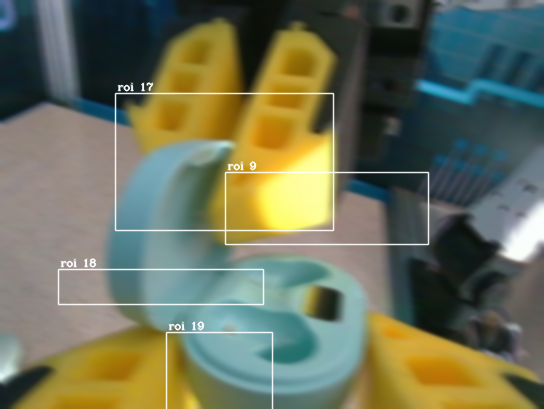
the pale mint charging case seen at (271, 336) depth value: 0.07 meters
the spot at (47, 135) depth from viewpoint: 0.63 meters
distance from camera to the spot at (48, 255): 0.43 meters
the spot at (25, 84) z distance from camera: 0.68 meters
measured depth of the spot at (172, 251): 0.08 meters
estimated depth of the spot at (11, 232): 0.44 meters
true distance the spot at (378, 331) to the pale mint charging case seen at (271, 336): 0.02 meters
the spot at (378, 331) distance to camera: 0.07 meters
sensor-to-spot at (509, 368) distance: 0.06 meters
